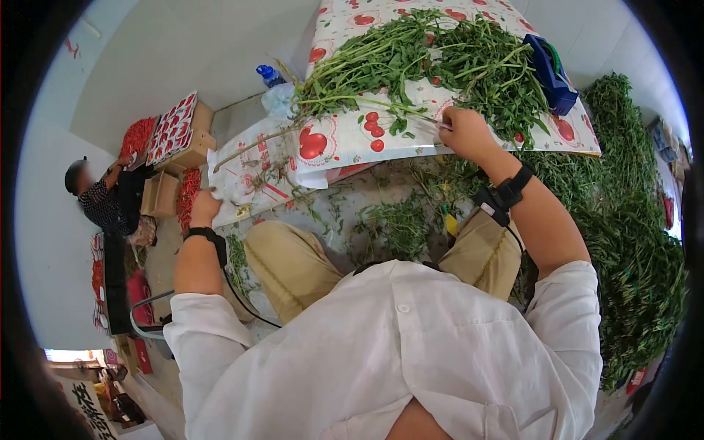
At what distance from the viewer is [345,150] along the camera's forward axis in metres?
0.413

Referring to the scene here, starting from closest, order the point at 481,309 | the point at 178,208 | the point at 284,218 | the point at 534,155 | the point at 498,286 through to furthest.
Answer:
1. the point at 481,309
2. the point at 498,286
3. the point at 534,155
4. the point at 284,218
5. the point at 178,208

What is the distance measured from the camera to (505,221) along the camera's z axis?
1.001 feet

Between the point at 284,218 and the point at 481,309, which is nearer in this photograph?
the point at 481,309

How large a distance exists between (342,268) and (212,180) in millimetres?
907

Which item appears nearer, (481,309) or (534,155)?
(481,309)

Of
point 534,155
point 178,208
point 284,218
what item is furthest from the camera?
point 178,208

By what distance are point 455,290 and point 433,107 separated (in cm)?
34.7

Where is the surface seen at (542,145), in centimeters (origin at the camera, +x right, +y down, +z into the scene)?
(39.6, -15.7, 33.5)

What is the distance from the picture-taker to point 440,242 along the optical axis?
822 mm

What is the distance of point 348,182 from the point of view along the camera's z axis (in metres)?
0.939

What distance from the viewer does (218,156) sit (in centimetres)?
110.3

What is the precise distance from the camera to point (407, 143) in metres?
0.392

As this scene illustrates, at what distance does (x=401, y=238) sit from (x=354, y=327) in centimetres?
65.3

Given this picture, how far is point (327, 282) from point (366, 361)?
0.302 meters

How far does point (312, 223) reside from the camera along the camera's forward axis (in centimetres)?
93.8

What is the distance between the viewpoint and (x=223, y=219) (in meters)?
1.004

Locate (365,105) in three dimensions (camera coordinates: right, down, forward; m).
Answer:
(0.018, -0.236, 0.423)

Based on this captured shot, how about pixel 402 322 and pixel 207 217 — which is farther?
pixel 207 217

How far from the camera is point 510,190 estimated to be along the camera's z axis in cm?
25.9

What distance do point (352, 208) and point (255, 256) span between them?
0.535 meters

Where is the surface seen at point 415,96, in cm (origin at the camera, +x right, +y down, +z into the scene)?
(12.2, -25.5, 40.4)

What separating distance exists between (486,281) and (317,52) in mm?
689
